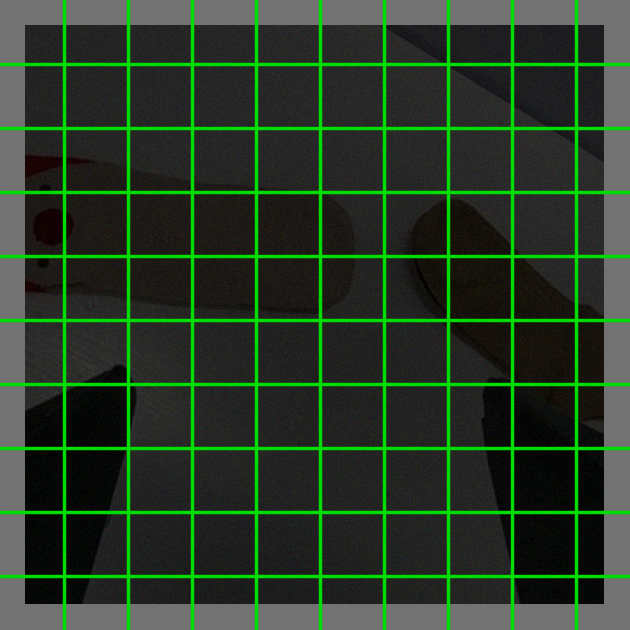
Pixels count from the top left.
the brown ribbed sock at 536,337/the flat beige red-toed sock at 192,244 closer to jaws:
The flat beige red-toed sock
